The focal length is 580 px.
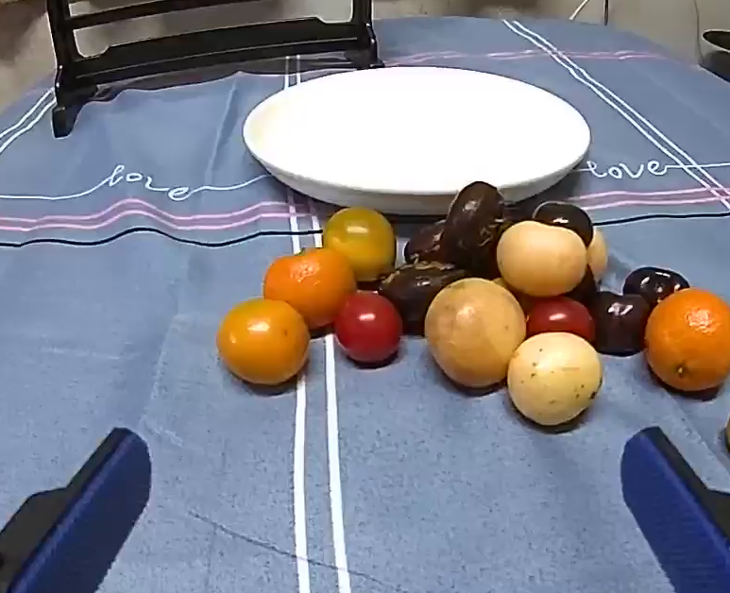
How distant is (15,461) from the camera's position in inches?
8.28

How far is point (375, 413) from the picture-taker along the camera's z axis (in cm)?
23.4

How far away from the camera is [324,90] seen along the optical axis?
19.26 inches

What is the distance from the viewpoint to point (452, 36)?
0.69 m

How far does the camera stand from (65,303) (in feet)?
0.97

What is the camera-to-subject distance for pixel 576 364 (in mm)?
212

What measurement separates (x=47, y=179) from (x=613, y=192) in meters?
0.44

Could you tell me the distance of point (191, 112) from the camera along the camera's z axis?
51.9cm

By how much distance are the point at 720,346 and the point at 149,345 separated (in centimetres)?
26.3

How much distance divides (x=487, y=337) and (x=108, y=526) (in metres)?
0.17

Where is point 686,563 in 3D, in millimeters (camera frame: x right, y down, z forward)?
(52, 45, 78)

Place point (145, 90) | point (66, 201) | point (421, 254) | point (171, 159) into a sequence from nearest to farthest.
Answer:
point (421, 254) → point (66, 201) → point (171, 159) → point (145, 90)

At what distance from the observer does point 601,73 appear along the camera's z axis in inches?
22.38

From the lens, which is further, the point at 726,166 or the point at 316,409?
the point at 726,166

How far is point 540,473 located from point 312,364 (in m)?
0.11

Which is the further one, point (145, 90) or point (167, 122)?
point (145, 90)

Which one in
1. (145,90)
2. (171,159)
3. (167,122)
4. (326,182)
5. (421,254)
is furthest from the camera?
(145,90)

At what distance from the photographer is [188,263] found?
326mm

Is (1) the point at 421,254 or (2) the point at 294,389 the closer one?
(2) the point at 294,389

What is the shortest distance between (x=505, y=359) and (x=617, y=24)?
133.1cm

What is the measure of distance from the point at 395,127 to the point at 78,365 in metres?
0.32

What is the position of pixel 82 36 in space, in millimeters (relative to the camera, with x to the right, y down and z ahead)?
(-645, -578, 1106)

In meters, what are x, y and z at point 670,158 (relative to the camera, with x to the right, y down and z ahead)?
(0.248, -0.110, 0.416)
